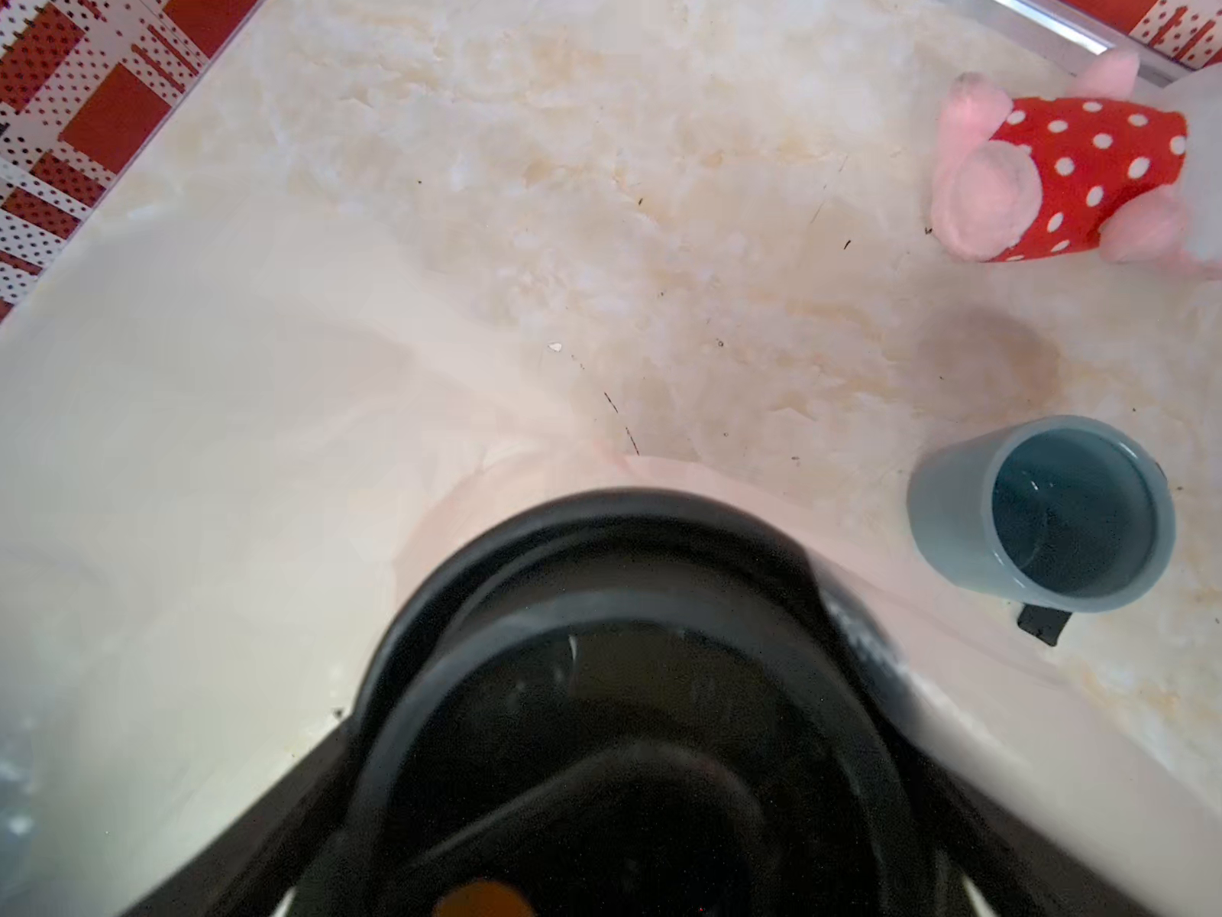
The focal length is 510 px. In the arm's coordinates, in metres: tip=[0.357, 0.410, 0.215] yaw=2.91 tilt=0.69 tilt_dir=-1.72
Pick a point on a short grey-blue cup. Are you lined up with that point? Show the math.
Short grey-blue cup: at (1042, 517)
Spot straight below the gripper: (648, 633)
Offset right in the picture: about 0.206 m
Offset up in the picture: about 0.059 m
Picture right, in the arm's axes = (cos(yaw), sin(yaw)) = (cos(2.91), sin(2.91)) = (-0.973, 0.230)
Picture up, in the arm's axes = (-sin(yaw), cos(yaw)) = (-0.230, -0.973)
Move = offset right * picture right + offset up * picture up = 0.206 * (-0.973, 0.230) + 0.059 * (-0.230, -0.973) = (-0.214, -0.010) m
Target = tip + move = (0.357, 0.410) + (-0.214, -0.010) = (0.143, 0.400) m
Length of the move = sqrt((-0.214)^2 + (-0.010)^2) = 0.214 m
Lined up (within 0.02 m)? 0.214 >= 0.02, so no
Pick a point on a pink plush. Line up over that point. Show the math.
Pink plush: at (1205, 183)
Spot straight below the gripper: (648, 633)
Offset right in the picture: about 0.253 m
Offset up in the picture: about 0.192 m
Picture right, in the arm's axes = (cos(yaw), sin(yaw)) = (cos(2.91), sin(2.91)) = (-0.973, 0.230)
Picture up, in the arm's axes = (-sin(yaw), cos(yaw)) = (-0.230, -0.973)
Move = offset right * picture right + offset up * picture up = 0.253 * (-0.973, 0.230) + 0.192 * (-0.230, -0.973) = (-0.290, -0.129) m
Target = tip + move = (0.357, 0.410) + (-0.290, -0.129) = (0.067, 0.281) m
Length of the move = sqrt((-0.290)^2 + (-0.129)^2) = 0.317 m
Lined up to begin with (within 0.02 m)? 0.317 >= 0.02, so no
